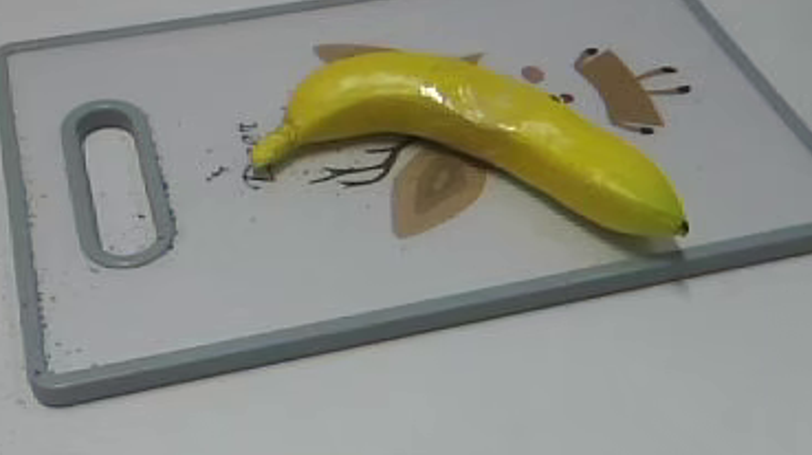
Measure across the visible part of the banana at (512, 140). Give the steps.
Real size ≈ 15.4 cm
Endpoints: (291, 101), (658, 167)
Size in the image = √((658 − 291)² + (167 − 101)²) = 373 px
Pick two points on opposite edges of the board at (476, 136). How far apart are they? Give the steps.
Real size ≈ 34.7 cm
Endpoints: (11, 230), (764, 79)
Size in the image = √((764 − 11)² + (230 − 79)²) = 768 px
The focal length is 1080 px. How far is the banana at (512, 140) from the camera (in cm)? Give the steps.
Depth = focal length × real size ÷ size in the image = 1080 × 15.4 ÷ 373 = 44.6 cm
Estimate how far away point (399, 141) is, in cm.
48.0
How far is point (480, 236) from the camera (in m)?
0.443
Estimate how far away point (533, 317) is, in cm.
42.3
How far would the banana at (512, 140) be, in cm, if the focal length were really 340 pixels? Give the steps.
Depth = focal length × real size ÷ size in the image = 340 × 15.4 ÷ 373 = 14.0 cm
